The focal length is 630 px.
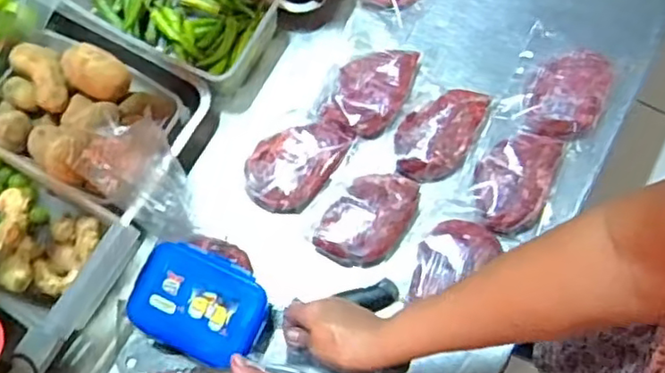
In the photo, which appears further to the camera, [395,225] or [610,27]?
[610,27]

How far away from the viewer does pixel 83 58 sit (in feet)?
2.300

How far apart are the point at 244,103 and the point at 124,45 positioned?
159 millimetres

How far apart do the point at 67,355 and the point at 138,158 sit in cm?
24.0

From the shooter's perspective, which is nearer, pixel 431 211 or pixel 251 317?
pixel 251 317

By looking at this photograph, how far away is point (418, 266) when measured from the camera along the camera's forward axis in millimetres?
709

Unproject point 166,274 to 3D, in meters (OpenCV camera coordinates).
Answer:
(-0.177, 0.094, 0.669)

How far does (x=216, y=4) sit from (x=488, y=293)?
1.724ft

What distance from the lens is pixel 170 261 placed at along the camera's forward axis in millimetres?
674

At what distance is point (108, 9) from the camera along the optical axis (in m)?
0.796

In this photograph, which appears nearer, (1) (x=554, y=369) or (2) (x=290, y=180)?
(1) (x=554, y=369)

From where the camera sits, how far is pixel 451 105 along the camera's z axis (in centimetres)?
74.7

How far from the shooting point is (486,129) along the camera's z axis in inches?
30.18

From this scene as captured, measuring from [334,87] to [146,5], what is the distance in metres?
0.257

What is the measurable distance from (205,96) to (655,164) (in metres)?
1.096

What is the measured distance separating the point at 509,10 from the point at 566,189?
25.2 centimetres

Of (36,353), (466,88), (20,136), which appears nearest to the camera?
(36,353)

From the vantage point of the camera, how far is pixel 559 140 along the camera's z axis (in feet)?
2.471

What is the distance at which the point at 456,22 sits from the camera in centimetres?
83.0

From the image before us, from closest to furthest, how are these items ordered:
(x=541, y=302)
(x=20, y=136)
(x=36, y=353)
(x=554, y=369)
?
(x=541, y=302) → (x=36, y=353) → (x=554, y=369) → (x=20, y=136)

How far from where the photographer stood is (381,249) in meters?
0.720

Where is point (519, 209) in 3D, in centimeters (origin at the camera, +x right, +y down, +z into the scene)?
(21.4, 2.6, 71.6)

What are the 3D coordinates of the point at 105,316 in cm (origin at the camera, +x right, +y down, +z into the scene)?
(-26.1, 14.9, 72.0)
